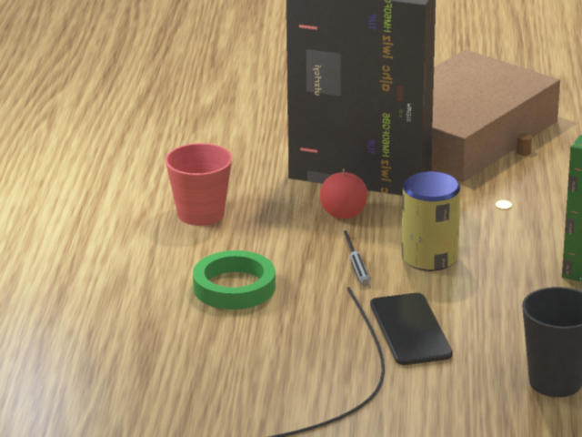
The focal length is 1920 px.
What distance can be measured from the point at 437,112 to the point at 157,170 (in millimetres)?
405

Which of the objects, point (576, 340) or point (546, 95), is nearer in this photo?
point (576, 340)

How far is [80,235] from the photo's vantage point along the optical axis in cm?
256.4

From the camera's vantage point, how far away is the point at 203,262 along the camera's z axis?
8.047 feet

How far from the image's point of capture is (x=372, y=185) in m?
2.655

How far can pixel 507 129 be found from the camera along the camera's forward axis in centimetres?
272.9

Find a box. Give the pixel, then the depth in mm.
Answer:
(486, 111), 2715 mm

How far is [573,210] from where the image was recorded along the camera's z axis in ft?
7.881

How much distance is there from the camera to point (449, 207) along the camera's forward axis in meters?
2.430

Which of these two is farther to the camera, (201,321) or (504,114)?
(504,114)

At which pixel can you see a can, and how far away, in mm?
(430, 220), 2432 mm

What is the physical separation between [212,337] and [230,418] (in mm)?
171

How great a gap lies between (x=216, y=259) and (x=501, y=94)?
55.0 cm

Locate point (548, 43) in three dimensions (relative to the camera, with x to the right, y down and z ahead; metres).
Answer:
(0.414, -0.281, 3.078)

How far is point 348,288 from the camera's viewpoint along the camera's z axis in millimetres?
2433

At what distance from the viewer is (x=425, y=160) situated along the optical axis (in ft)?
8.626

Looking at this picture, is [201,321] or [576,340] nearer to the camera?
[576,340]

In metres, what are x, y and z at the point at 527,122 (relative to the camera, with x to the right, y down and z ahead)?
(0.342, -0.138, 2.767)

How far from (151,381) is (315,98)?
53.8 cm
